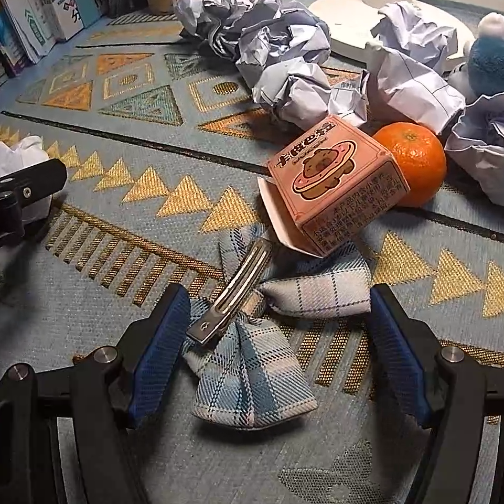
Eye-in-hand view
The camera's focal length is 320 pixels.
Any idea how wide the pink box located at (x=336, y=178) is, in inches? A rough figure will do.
Around 2in across.
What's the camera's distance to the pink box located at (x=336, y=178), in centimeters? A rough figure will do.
Close to 11cm.
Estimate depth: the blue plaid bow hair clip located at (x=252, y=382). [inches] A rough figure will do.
The blue plaid bow hair clip located at (x=252, y=382) sits about 4in away.
